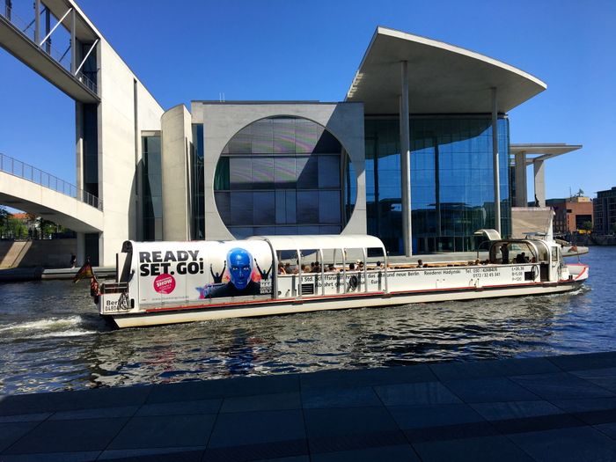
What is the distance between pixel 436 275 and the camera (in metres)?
21.5

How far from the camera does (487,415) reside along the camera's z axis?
5445 mm

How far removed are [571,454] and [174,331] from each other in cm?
1350

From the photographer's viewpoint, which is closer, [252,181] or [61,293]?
[61,293]

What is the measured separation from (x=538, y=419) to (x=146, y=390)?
5224mm

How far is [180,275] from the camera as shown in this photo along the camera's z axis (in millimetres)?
16984

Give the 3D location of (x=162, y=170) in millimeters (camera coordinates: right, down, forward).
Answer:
(-15233, -6351, 46688)

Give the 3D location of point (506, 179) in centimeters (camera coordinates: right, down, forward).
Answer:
(2314, -595, 5206)

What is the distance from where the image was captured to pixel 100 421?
544cm

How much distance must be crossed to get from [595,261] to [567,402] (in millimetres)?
54223

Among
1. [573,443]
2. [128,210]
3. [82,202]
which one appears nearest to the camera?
[573,443]

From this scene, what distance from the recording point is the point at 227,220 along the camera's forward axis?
4353 centimetres

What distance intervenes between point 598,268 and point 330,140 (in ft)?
90.7

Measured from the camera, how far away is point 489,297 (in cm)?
2231

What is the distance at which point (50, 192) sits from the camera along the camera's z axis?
35.2 meters

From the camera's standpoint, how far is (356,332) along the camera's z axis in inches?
597

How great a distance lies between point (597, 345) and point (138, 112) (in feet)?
157

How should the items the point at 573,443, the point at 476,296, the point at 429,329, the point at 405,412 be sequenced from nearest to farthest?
the point at 573,443 < the point at 405,412 < the point at 429,329 < the point at 476,296

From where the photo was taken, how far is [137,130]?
160ft

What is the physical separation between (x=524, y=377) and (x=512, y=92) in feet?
157

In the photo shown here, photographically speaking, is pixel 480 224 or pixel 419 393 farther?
pixel 480 224

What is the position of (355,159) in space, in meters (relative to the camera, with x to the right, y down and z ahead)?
(4.49, -6.80, 42.56)

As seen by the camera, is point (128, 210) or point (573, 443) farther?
point (128, 210)
